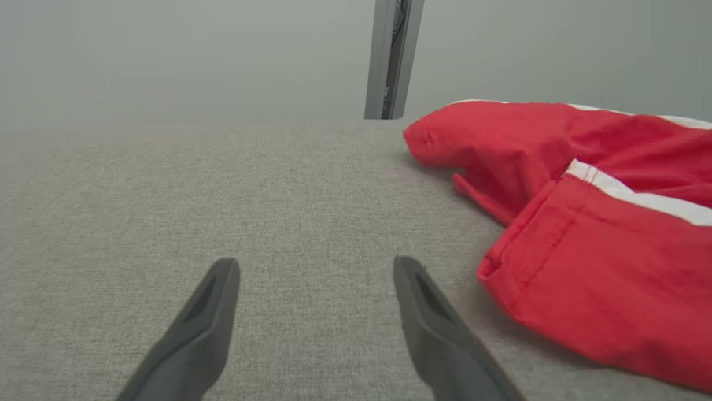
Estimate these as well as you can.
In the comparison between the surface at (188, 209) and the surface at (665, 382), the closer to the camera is the surface at (665, 382).
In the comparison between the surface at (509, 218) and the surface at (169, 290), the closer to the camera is the surface at (169, 290).
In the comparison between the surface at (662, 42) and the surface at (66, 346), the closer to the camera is the surface at (66, 346).
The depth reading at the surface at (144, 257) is 0.197 m.
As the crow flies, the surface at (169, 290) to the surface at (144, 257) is 0.032 m.
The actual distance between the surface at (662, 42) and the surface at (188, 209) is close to 0.762 m.
